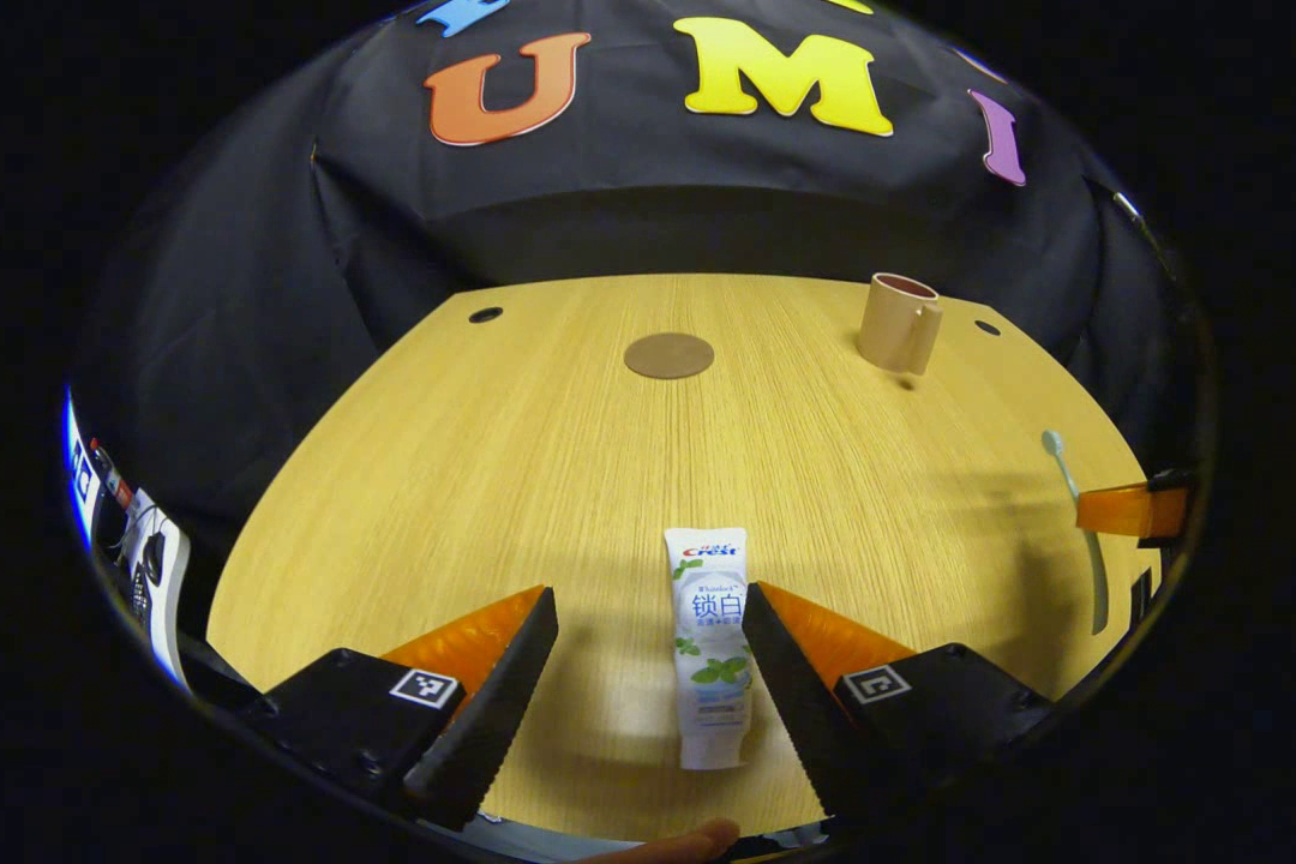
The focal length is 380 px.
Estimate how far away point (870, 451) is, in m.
0.236
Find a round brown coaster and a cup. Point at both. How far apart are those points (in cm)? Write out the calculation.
Round brown coaster: at (669, 355), depth ≈ 33.3 cm
Cup: at (898, 321), depth ≈ 27.2 cm
Difference in the image plane ≈ 20.3 cm
Depth difference = 33.3 - 27.2 = 6.1 cm
Total distance = √(difference in the image plane² + depth difference²) = √(20.3² + 6.1²) = 21.2 cm
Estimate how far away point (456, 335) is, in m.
0.409
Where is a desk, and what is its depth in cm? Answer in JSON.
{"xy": [562, 455], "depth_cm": 25.0}
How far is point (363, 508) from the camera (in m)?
0.214
